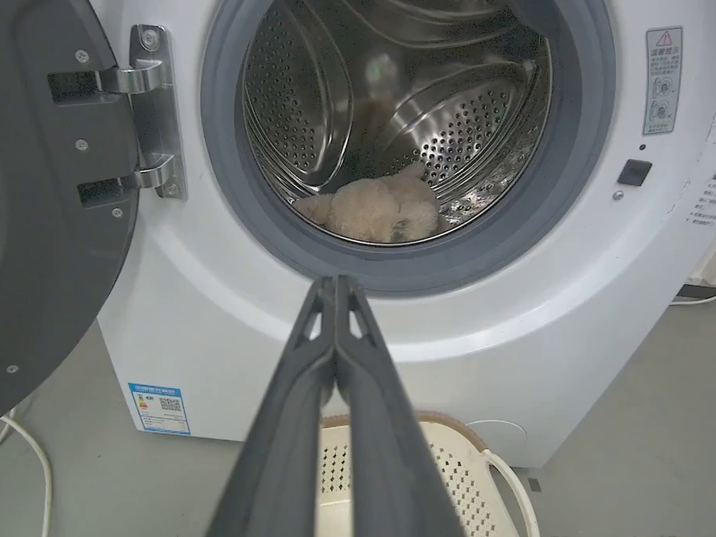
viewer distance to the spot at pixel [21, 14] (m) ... 0.203
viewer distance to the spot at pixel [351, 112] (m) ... 0.681
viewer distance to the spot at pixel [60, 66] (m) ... 0.228
